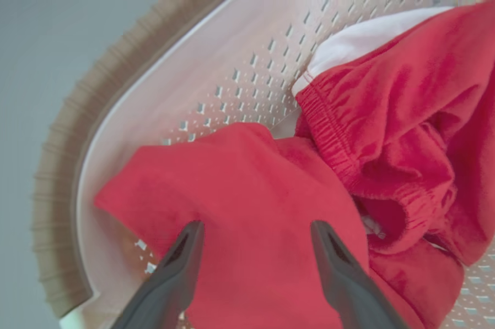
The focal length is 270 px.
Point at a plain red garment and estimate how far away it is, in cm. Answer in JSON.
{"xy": [414, 120], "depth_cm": 11.3}
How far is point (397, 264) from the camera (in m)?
0.154
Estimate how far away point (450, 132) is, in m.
0.125
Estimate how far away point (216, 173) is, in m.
0.100
